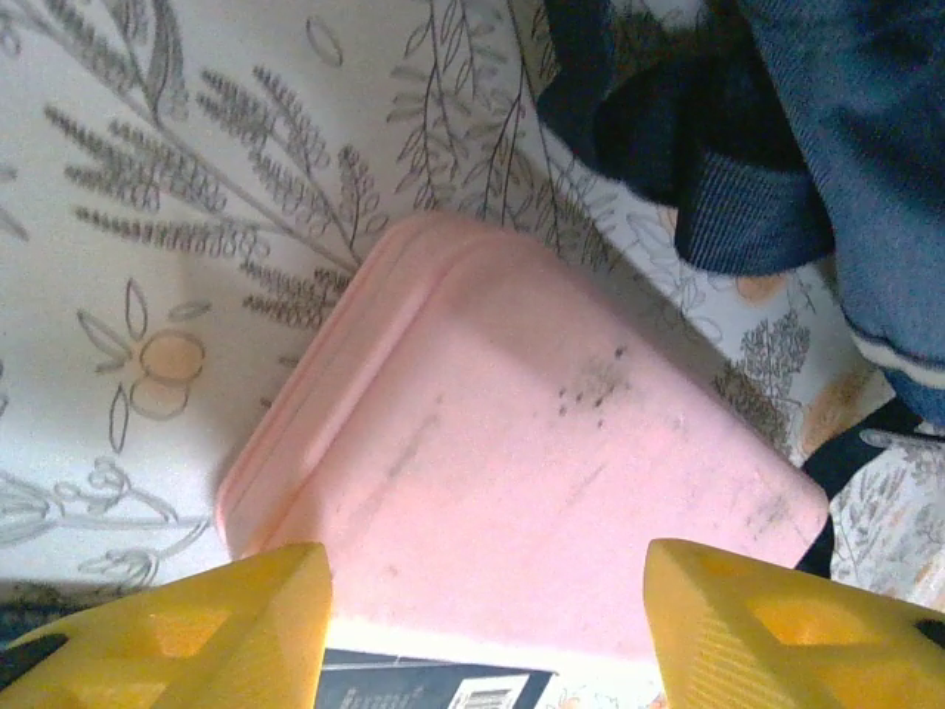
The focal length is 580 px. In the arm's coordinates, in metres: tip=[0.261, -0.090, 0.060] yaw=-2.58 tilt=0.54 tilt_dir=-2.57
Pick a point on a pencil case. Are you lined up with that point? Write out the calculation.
Pencil case: pixel (517, 458)
Where the gripper would land: (436, 501)
Gap right in the picture ≈ 0.018 m
Gap up in the picture ≈ 0.004 m
Picture right, in the arm's axes = (cos(yaw), sin(yaw)) = (cos(-2.58), sin(-2.58)) = (-0.846, -0.533)
Picture up, in the arm's axes = (-sin(yaw), cos(yaw)) = (0.533, -0.846)
Move = gap right * picture right + gap up * picture up = 0.018 * (-0.846, -0.533) + 0.004 * (0.533, -0.846) = (-0.013, -0.013) m
Target = tip + move = (0.261, -0.090) + (-0.013, -0.013) = (0.248, -0.103) m
Length of the move = sqrt((-0.013)^2 + (-0.013)^2) = 0.018 m
Lined up (within 0.02 m)? 0.018 < 0.02, so yes
